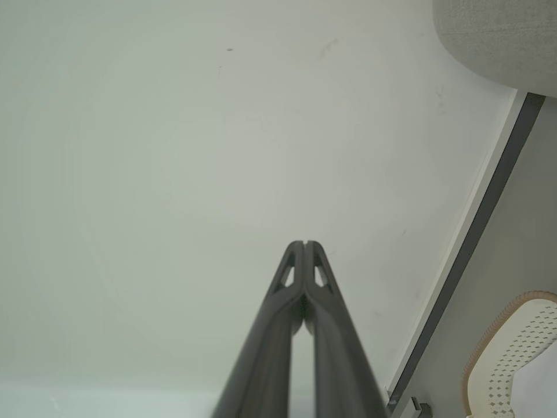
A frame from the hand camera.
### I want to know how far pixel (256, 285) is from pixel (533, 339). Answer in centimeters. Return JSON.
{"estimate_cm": 58.3}

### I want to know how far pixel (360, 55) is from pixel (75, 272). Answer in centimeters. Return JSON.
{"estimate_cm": 79.2}

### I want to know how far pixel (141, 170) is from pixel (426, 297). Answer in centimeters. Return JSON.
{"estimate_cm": 77.1}

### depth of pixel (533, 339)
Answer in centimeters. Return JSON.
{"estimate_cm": 40.0}

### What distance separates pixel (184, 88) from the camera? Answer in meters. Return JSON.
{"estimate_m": 0.525}

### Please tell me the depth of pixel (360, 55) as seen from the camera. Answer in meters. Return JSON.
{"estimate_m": 0.487}

